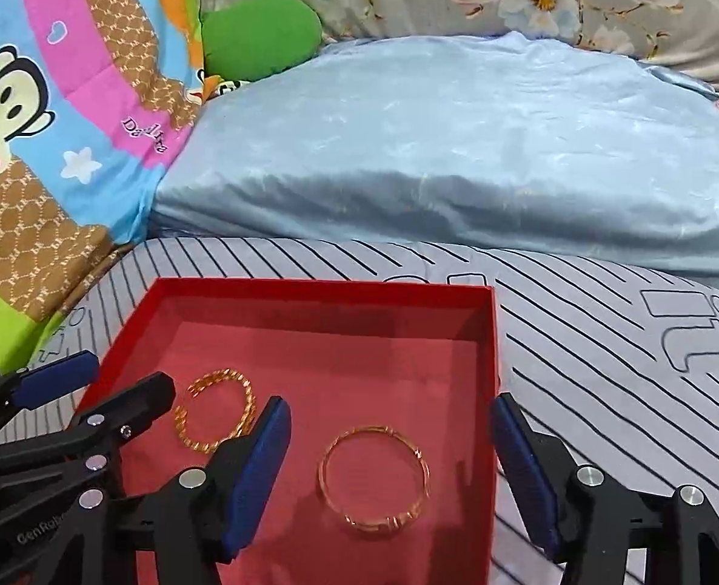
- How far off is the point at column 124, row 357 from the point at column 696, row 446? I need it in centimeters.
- They're about 37.4 centimetres apart.
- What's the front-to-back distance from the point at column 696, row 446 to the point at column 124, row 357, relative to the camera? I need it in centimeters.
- Something like 8.5 centimetres.
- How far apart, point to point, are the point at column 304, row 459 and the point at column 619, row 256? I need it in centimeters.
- My estimate is 31.7 centimetres.
